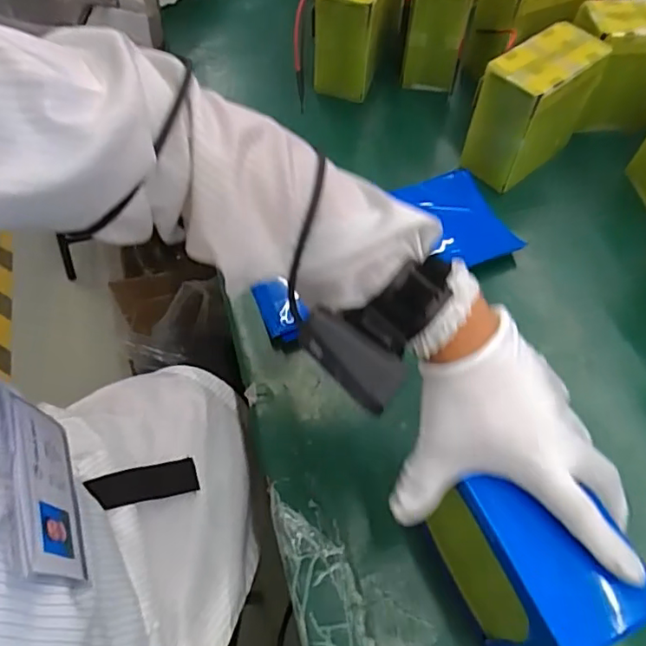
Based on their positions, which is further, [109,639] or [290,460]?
[290,460]

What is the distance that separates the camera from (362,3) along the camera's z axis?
635 millimetres

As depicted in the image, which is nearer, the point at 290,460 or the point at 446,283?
the point at 446,283

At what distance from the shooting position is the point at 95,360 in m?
1.477

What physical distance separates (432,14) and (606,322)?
43.4cm

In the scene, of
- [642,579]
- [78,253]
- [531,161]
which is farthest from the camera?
[78,253]

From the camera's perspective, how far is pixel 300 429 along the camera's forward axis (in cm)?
58.0

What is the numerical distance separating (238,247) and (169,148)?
6.6 centimetres

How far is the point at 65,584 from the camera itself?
29.5 cm

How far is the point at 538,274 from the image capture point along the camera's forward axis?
63.0 centimetres

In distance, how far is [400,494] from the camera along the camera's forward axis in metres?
0.370

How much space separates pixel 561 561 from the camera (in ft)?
1.099

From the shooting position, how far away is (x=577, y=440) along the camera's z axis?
35.2cm

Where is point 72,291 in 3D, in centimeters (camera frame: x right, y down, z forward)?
(-62.4, -8.1, 140.0)

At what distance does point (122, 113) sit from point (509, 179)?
51.9 cm

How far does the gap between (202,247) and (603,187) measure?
56.8cm

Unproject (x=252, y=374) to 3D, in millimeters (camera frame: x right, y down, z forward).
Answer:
(-67, 48, 544)

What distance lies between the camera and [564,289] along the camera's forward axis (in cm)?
62.2

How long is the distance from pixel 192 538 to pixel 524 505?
1.000 ft

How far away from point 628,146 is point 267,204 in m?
0.601

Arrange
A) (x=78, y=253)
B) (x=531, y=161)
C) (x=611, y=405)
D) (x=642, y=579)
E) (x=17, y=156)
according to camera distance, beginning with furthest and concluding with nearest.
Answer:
(x=78, y=253) → (x=531, y=161) → (x=611, y=405) → (x=642, y=579) → (x=17, y=156)

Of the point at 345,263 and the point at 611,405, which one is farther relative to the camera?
the point at 611,405

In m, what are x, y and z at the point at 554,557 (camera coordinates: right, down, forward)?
(0.134, 0.135, 0.337)
